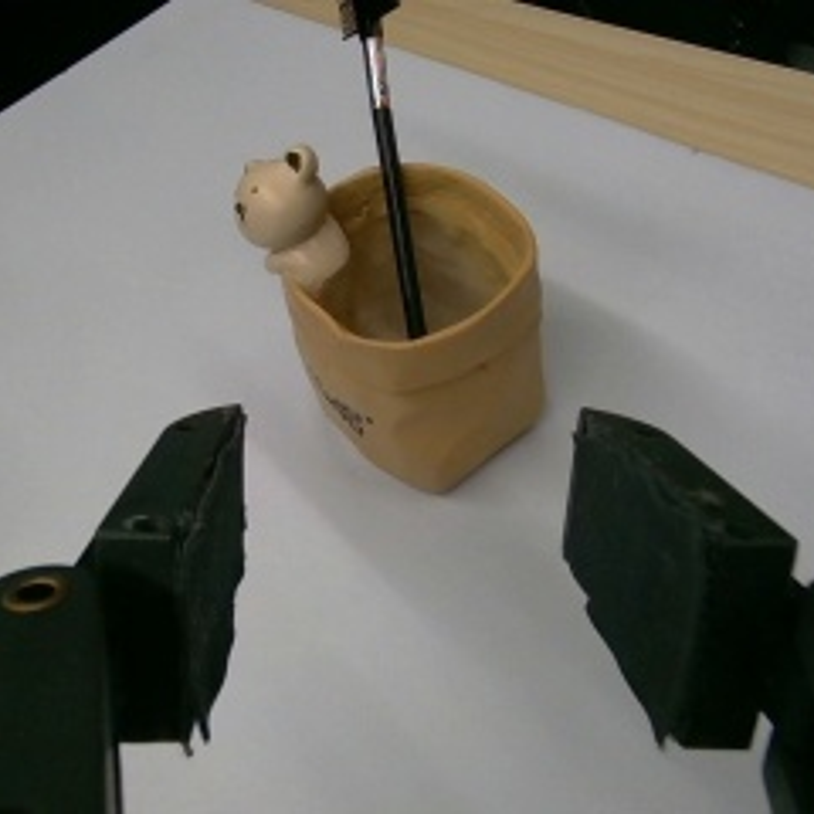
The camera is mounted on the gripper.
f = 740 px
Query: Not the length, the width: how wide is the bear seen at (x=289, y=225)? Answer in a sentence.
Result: For the bear seen at (x=289, y=225), the width is 2.2 centimetres.
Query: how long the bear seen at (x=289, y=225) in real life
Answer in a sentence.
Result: The actual length of the bear seen at (x=289, y=225) is close to 3.8 centimetres.
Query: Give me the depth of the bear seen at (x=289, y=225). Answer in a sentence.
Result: The range from the camera to the bear seen at (x=289, y=225) is 19.9 centimetres.
